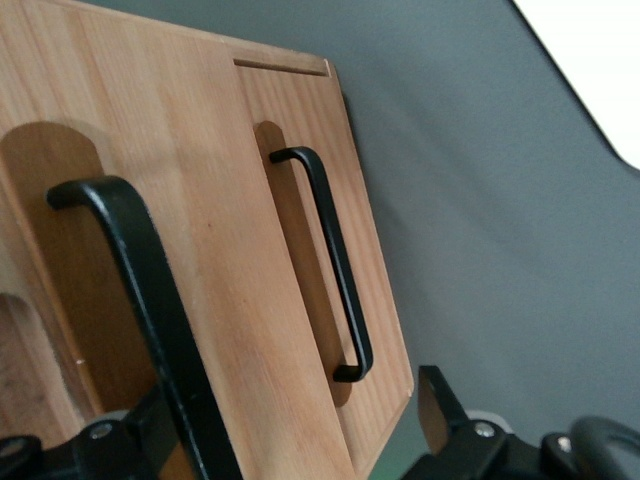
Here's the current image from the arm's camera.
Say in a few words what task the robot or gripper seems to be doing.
Reaching for a cabinet handle
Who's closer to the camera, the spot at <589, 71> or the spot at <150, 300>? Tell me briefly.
Going with the spot at <150, 300>.
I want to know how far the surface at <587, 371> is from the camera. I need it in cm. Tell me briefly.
32.3 cm.
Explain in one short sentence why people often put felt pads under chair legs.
Felt pads help keep chair legs from scratching the floor.
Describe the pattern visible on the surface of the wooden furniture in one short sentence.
The pale wood has streaky natural grain lines running along it.
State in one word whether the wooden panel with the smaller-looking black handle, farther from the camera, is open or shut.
Shut
